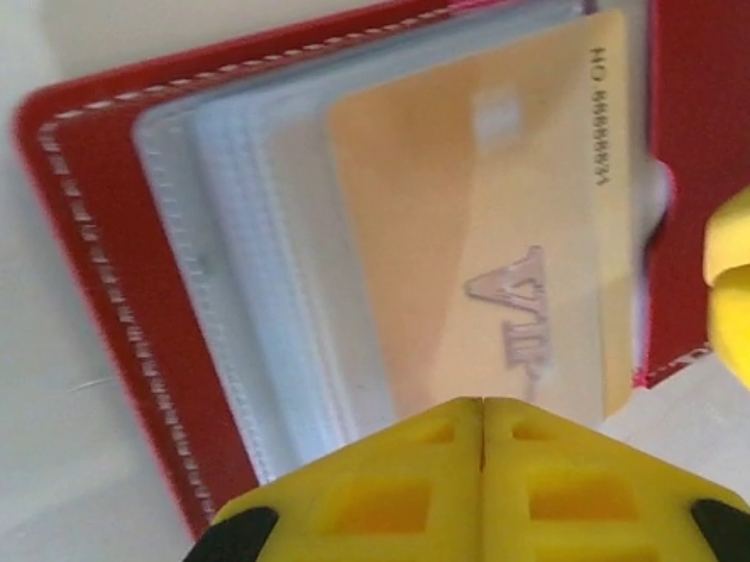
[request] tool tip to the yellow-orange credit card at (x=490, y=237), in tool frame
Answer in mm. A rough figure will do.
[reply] Right: 1 millimetre, up: 19 millimetres, forward: 22 millimetres.
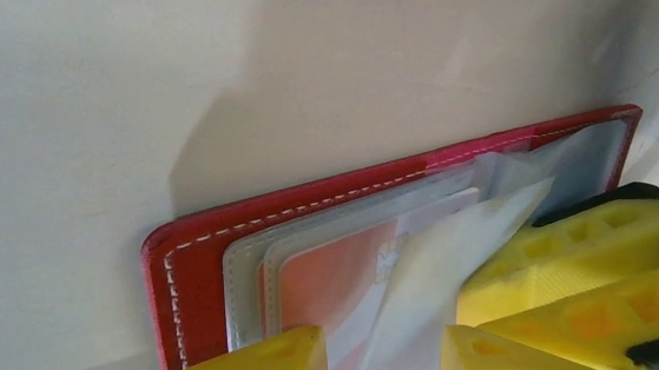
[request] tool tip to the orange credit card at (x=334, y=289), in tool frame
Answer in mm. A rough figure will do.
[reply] Left: 10 millimetres, up: 9 millimetres, forward: 8 millimetres.
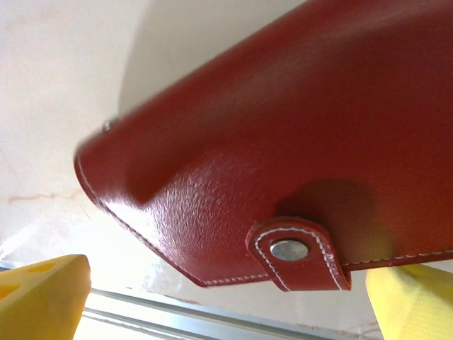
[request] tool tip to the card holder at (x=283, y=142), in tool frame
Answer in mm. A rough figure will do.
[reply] Right: 12 millimetres, up: 50 millimetres, back: 11 millimetres.
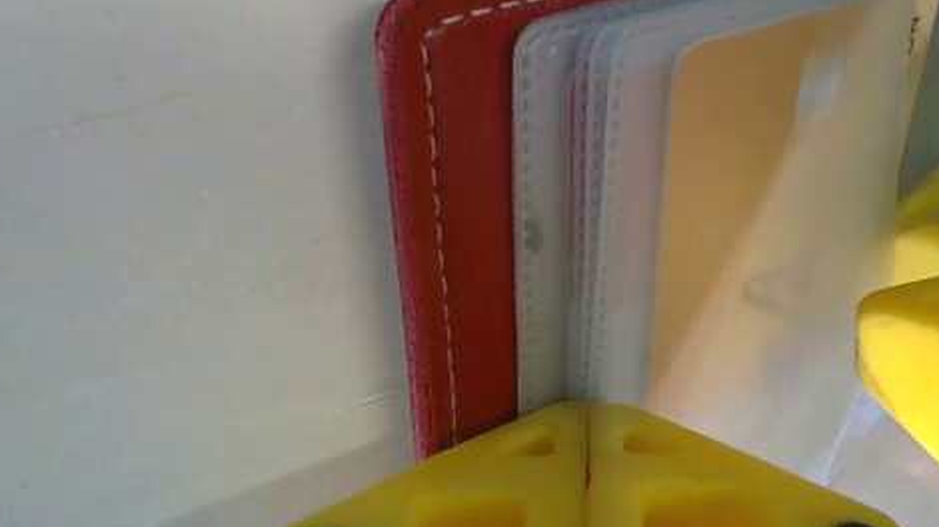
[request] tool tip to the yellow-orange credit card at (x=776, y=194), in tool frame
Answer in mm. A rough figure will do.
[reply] Right: 24 millimetres, up: 24 millimetres, forward: 19 millimetres.
